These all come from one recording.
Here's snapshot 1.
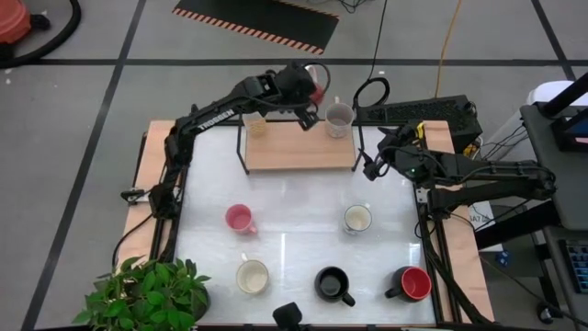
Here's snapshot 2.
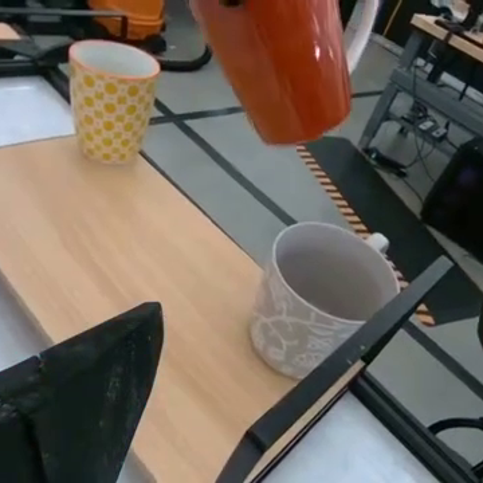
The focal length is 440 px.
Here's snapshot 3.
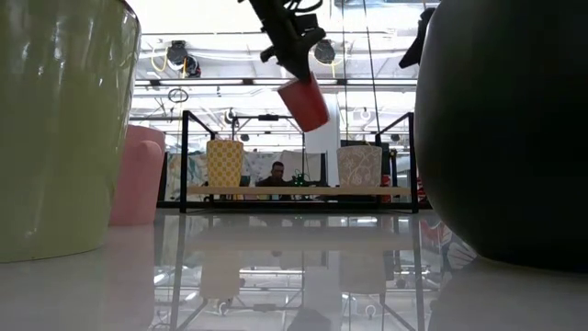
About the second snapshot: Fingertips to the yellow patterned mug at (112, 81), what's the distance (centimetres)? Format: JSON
{"answer_cm": 37}
